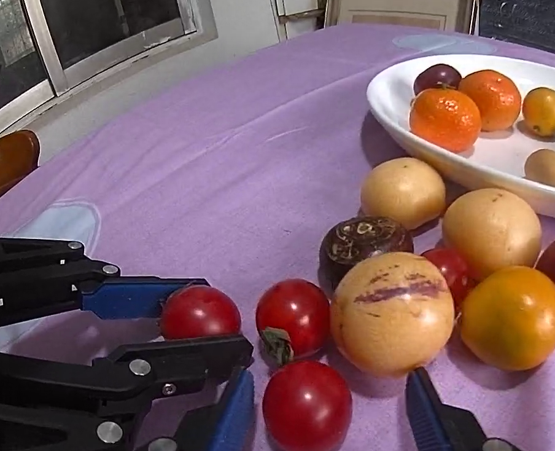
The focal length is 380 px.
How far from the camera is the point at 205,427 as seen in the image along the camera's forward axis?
8.2cm

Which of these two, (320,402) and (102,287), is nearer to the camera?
(320,402)

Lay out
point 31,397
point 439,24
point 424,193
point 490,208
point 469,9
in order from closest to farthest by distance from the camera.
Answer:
1. point 31,397
2. point 490,208
3. point 424,193
4. point 469,9
5. point 439,24

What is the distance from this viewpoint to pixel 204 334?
13.5 centimetres

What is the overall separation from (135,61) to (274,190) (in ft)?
3.96

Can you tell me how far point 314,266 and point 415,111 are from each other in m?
0.12

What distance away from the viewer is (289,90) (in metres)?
0.40

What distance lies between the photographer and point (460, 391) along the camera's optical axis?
118 mm

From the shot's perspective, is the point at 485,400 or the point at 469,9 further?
the point at 469,9

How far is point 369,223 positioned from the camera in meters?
0.17

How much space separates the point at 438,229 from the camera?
0.605 feet

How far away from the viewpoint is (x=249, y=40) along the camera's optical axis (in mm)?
1406

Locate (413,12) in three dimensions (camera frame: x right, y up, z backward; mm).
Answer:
(461, 808, -1175)

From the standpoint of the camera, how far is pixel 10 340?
0.19 m

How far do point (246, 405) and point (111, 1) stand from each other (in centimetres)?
147.9

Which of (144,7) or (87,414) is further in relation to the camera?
(144,7)

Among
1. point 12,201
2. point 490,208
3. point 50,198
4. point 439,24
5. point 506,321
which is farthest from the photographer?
point 439,24

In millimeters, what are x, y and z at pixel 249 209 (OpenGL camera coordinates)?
(-17, 10, -234)

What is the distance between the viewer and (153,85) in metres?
1.25

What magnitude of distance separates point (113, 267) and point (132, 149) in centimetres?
25.1

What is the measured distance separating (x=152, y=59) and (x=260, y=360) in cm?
132.9

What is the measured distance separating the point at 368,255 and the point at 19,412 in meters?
0.14

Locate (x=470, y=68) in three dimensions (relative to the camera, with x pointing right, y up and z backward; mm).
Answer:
(178, 160, -311)
